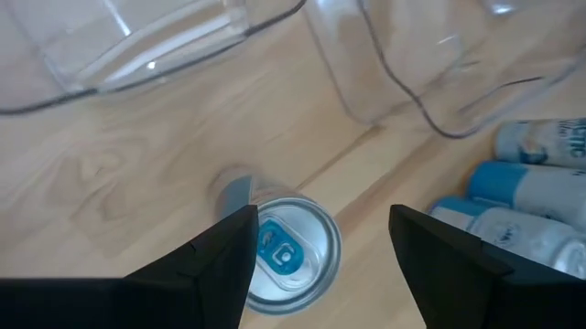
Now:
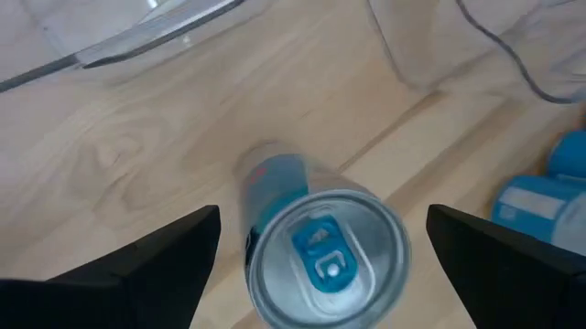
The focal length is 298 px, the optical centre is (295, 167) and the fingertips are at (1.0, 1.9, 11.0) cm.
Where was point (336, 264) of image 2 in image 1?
[287, 252]
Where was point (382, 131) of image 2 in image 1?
[332, 157]
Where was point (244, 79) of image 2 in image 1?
[218, 108]
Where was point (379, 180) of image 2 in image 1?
[331, 197]
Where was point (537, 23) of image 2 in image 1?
[452, 76]
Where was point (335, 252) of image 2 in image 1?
[283, 244]
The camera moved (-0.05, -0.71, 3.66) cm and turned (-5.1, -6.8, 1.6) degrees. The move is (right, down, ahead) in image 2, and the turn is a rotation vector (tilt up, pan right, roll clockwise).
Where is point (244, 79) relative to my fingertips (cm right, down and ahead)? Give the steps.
Match in image 1: (218, 108)
Lens distortion: small
Without the rotation = (218, 108) rotated by (5.1, 6.8, -1.6) degrees = (252, 83)
Parallax in x = 252 - 244 = 8 px, too small to triangulate
Depth ≈ 19.8 cm
Right of the camera = (x - centre x) × depth / focal length = (244 - 295) × 19.8 / 298 = -3.4 cm
Down from the camera = (y - centre y) × depth / focal length = (79 - 167) × 19.8 / 298 = -5.8 cm
From the fingertips = (right, down, depth) - fingertips = (-3.4, -5.8, 19.8) - (1.0, 1.9, 11.0) = (-4.4, -7.7, 8.8) cm
Between the fingers? no
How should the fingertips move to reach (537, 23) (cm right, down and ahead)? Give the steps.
Match in image 1: (452, 76)
Lens distortion: small
Without the rotation = (452, 76) rotated by (5.1, 6.8, -1.6) degrees = (504, 32)
Parallax in x = 504 - 537 = -33 px
Pixels from centre = 504 - 295 = 209 px
Depth = (focal length × move right - pixels from centre × move ahead) / parallax = (298 × (-0.05) - 209 × 3.66) / (-33) = (-14.9 - 764.94) / (-33) = -779.84 / (-33) = 23.6 cm
Right of the camera ≈ 19.5 cm
Down from the camera ≈ -11.6 cm
From the fingertips = (right, down, depth) - fingertips = (19.5, -11.6, 23.6) - (1.0, 1.9, 11.0) = (18.5, -13.5, 12.6) cm
Between the fingers? no
